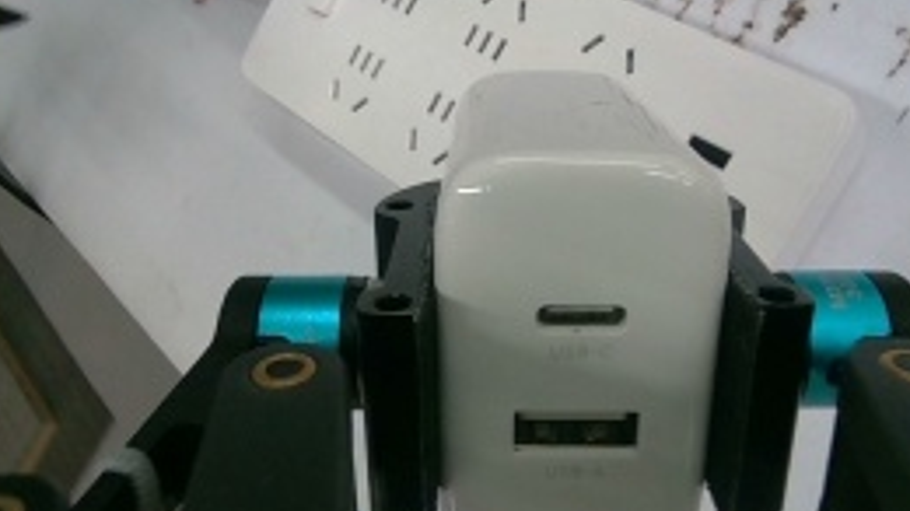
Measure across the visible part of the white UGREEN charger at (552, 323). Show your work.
Real size ≈ 3.0 cm
Opposite edges: (442, 323), (715, 323)
Size in the image = 715 − 442 = 273 px
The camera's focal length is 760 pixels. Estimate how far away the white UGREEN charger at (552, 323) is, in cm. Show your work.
Depth = focal length × real size ÷ size in the image = 760 × 3.0 ÷ 273 = 8.4 cm
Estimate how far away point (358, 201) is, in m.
0.300
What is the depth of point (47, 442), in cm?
140.3
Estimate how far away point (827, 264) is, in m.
0.211
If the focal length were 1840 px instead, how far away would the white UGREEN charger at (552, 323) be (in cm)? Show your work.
Depth = focal length × real size ÷ size in the image = 1840 × 3.0 ÷ 273 = 20.2 cm
